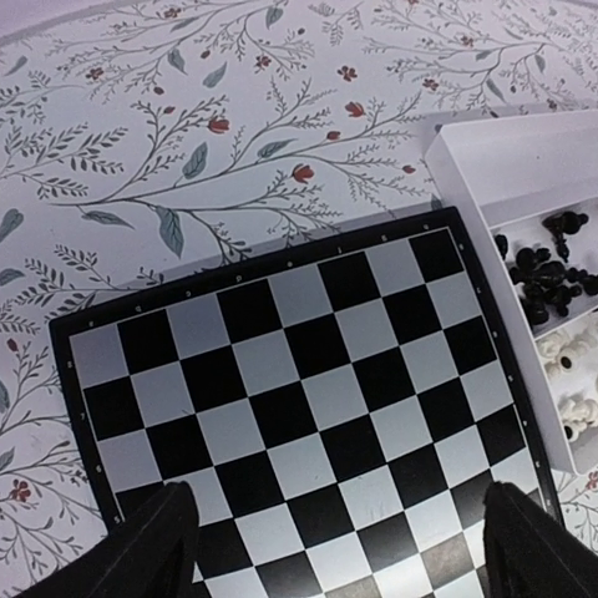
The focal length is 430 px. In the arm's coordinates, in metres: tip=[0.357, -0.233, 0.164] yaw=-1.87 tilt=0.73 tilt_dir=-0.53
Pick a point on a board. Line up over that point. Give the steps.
Board: at (327, 385)
Going straight down, the gripper lands at: (290, 449)
Error right in the image ≈ 0.020 m
Error up in the image ≈ 0.038 m
Image right, in the arm's axes = (cos(yaw), sin(yaw)) = (cos(-1.87), sin(-1.87)) = (-0.295, -0.956)
Image up, in the arm's axes = (-sin(yaw), cos(yaw)) = (0.956, -0.295)
Move = error right × image right + error up × image up = 0.020 × (-0.295, -0.956) + 0.038 × (0.956, -0.295) = (0.030, -0.030) m
Goal = tip + move = (0.357, -0.233) + (0.030, -0.030) = (0.387, -0.263) m
Length of the move = √(0.030² + (-0.030)²) = 0.042 m
Lined up before moving (within 0.02 m)? 0.042 ≥ 0.02, so no
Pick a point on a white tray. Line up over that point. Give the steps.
White tray: at (510, 173)
Going straight down, the gripper lands at: (290, 449)
Error right in the image ≈ 0.173 m
Error up in the image ≈ 0.204 m
Image right, in the arm's axes = (cos(yaw), sin(yaw)) = (cos(-1.87), sin(-1.87)) = (-0.295, -0.956)
Image up, in the arm's axes = (-sin(yaw), cos(yaw)) = (0.956, -0.295)
Move = error right × image right + error up × image up = 0.173 × (-0.295, -0.956) + 0.204 × (0.956, -0.295) = (0.144, -0.226) m
Goal = tip + move = (0.357, -0.233) + (0.144, -0.226) = (0.501, -0.459) m
Length of the move = √(0.144² + (-0.226)²) = 0.268 m
Lined up before moving (within 0.02 m)? 0.268 ≥ 0.02, so no
